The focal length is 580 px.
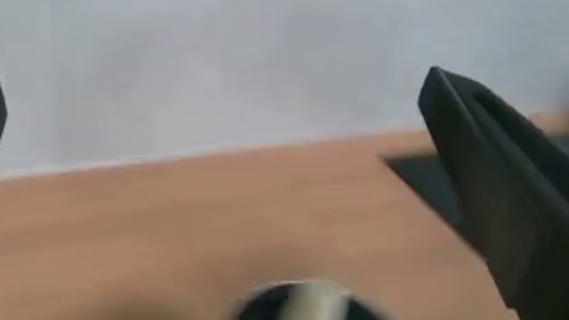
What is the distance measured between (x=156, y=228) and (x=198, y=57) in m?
0.244

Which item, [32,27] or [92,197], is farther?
[92,197]

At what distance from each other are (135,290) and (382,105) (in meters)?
0.592

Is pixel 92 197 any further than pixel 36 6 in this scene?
Yes

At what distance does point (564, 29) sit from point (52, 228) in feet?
3.420

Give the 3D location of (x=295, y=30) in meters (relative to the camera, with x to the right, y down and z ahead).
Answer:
(0.016, -0.192, 0.864)

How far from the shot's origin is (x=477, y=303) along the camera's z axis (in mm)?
818

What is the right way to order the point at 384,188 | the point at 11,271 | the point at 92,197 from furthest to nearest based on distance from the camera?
the point at 384,188
the point at 92,197
the point at 11,271

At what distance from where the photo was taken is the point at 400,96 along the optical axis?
3.566ft

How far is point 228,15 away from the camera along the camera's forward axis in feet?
2.576

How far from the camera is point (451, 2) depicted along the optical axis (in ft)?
3.307

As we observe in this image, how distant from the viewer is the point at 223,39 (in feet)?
2.646

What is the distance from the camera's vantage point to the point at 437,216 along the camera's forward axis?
37.94 inches

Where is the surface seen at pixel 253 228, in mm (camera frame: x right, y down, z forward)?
(-45, 94, 815)

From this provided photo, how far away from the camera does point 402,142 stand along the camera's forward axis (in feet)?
3.700

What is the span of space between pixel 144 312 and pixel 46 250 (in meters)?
0.147

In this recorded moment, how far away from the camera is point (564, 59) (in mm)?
1294

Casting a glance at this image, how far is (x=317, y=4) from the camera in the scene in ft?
2.803

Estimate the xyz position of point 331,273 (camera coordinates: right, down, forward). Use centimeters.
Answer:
(5.7, 14.5, 78.5)

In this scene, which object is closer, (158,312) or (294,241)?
(158,312)

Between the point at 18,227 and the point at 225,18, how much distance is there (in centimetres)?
38.8

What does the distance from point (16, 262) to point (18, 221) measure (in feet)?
0.234

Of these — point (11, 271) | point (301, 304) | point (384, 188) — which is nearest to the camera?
point (301, 304)
